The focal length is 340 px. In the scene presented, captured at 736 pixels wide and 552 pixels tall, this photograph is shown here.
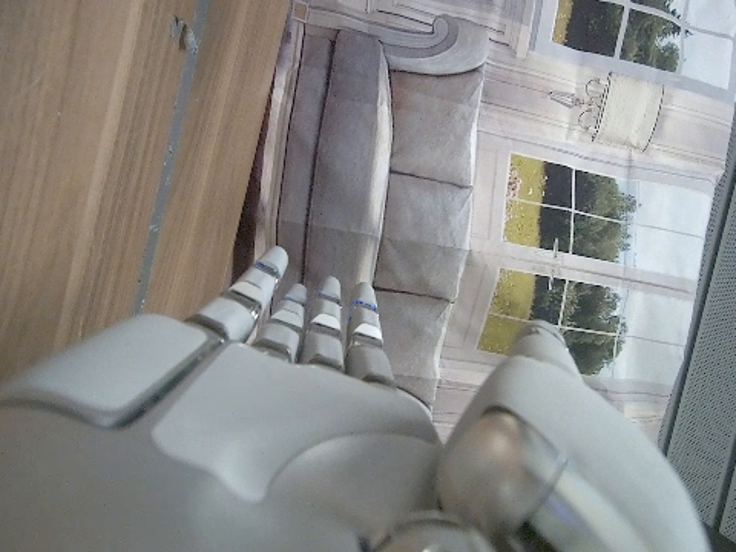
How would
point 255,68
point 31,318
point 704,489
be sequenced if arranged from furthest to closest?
point 704,489, point 255,68, point 31,318

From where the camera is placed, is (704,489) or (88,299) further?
(704,489)

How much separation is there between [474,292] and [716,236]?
1.286 metres

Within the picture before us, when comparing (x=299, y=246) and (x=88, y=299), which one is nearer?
(x=88, y=299)

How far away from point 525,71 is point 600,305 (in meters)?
0.399

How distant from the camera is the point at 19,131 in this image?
0.166 m

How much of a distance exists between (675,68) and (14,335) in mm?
917

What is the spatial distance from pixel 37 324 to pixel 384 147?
0.463 m

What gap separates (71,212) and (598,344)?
709 millimetres

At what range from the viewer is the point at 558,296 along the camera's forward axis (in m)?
0.567

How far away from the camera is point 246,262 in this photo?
1.857 feet

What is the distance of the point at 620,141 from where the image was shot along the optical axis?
60.3cm

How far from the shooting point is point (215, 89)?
1.163ft

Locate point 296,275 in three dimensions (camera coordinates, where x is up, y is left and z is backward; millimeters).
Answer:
(0, 117, -572)

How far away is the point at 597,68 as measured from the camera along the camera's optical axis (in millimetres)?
587

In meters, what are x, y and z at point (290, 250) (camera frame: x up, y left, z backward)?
(0.037, 0.124, -0.560)

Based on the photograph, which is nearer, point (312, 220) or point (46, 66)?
point (46, 66)

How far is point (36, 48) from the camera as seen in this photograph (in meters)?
0.165

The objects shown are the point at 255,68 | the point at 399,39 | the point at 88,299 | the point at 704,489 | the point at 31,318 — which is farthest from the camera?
the point at 704,489

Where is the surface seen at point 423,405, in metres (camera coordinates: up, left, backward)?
(-0.215, -0.101, -0.598)

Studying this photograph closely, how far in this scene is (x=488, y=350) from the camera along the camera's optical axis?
0.605 m

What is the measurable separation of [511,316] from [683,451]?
119.2 centimetres

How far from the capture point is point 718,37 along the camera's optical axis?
0.598m
